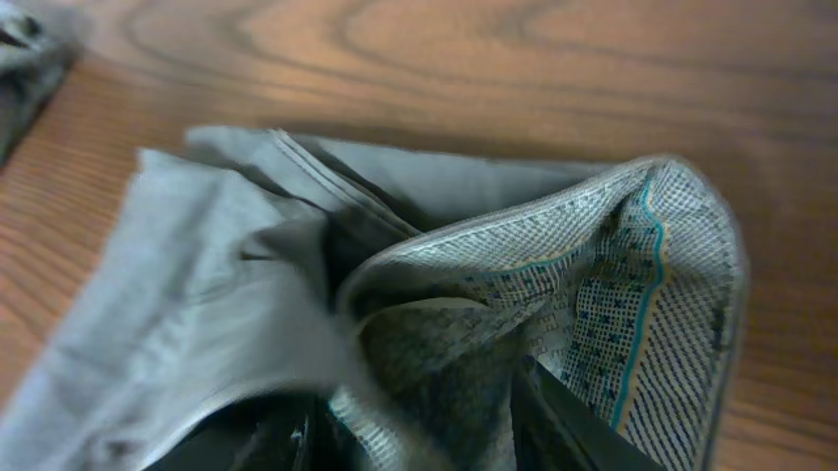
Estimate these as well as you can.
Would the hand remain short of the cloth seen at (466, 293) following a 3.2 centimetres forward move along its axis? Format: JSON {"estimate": true}
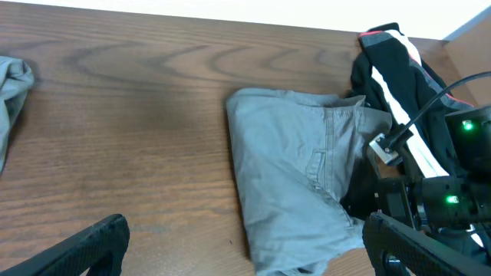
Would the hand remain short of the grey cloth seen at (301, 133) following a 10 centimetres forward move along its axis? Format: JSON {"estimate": true}
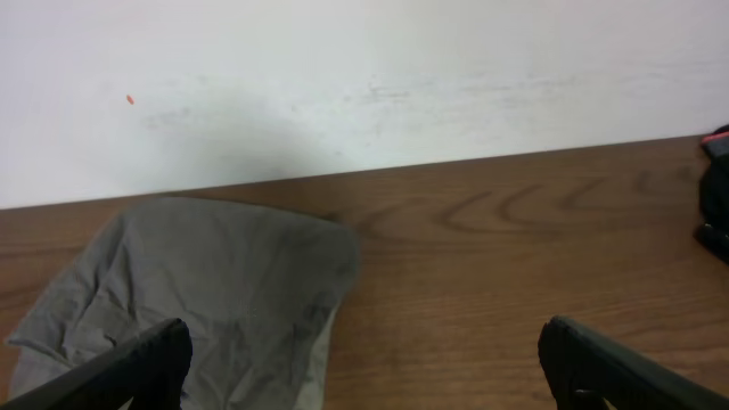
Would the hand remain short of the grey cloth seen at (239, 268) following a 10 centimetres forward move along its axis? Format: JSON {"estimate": true}
